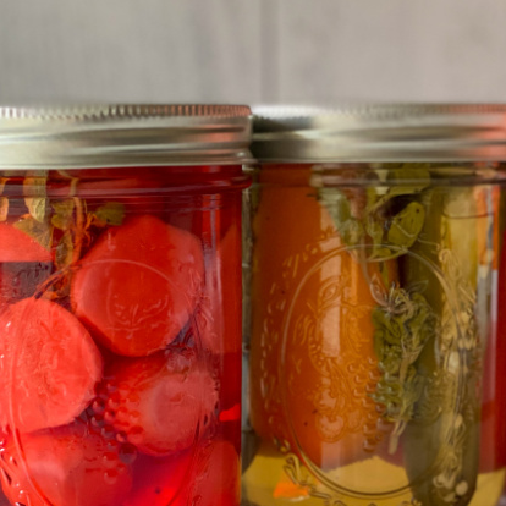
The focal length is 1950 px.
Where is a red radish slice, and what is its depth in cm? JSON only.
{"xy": [139, 285], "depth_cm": 51.5}
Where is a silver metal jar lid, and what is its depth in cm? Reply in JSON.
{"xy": [86, 137], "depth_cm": 51.2}
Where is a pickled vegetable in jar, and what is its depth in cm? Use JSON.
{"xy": [88, 334], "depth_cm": 51.4}
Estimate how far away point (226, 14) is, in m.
0.74
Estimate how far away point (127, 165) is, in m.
0.51
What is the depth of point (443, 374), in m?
0.56
